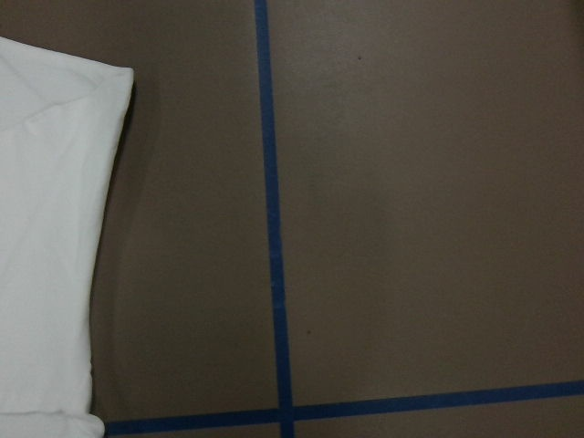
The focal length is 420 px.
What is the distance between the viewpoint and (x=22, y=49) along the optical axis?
1.112ft

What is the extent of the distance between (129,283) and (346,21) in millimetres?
266

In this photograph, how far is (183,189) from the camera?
0.33 meters

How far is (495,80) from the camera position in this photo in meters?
0.33

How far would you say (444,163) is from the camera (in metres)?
0.32

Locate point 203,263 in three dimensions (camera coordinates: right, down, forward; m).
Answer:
(-0.068, 0.034, 0.318)

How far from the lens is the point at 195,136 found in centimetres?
32.9

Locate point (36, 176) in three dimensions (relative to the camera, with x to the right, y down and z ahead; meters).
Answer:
(-0.199, -0.032, 0.325)

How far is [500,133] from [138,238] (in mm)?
289

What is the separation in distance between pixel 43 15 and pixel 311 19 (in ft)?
0.72

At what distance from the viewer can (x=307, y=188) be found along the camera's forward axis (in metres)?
0.32

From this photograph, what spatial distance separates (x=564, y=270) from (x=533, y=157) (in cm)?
8.8

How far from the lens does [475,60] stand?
332 mm

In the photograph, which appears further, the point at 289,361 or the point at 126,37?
the point at 126,37

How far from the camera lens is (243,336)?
1.023 ft

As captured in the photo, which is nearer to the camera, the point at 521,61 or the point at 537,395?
the point at 537,395

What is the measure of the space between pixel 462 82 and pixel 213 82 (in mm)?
195

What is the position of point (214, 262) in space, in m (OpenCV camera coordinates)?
(-0.059, 0.034, 0.318)

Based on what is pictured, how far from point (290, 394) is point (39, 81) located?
1.023 ft

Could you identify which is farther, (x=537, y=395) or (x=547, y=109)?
(x=547, y=109)

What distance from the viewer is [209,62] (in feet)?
1.10
